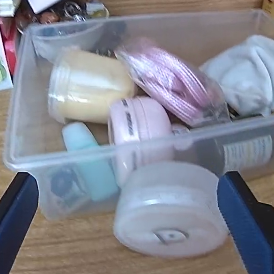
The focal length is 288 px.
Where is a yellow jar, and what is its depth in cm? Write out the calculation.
Pixel: (87, 89)
Endpoints: (84, 122), (100, 55)
Size in the image = √((100 − 84)² + (122 − 55)²) = 69 px
Actual size ≈ 5.6 cm
Distance = focal length × actual size / size in the image = 288 × 5.6 / 69 = 23.4 cm
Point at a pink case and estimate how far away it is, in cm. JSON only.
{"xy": [137, 121], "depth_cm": 17.5}
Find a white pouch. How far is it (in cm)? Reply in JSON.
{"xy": [254, 72], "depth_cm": 22.8}
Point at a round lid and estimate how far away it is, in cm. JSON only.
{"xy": [171, 210], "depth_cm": 13.1}
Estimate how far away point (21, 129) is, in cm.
16.4
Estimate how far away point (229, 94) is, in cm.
23.5
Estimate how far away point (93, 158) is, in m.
0.143
